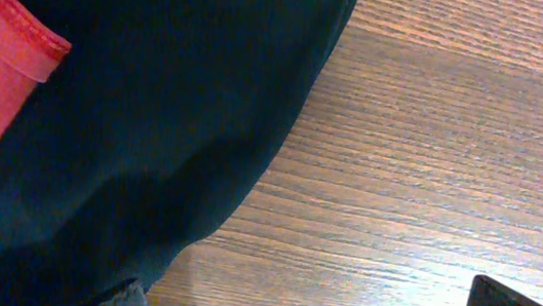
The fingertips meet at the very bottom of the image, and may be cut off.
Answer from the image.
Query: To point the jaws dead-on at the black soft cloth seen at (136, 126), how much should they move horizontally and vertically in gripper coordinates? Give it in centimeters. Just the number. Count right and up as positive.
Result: -6.5, 3.4
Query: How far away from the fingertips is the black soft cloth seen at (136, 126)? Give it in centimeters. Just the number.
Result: 8.9
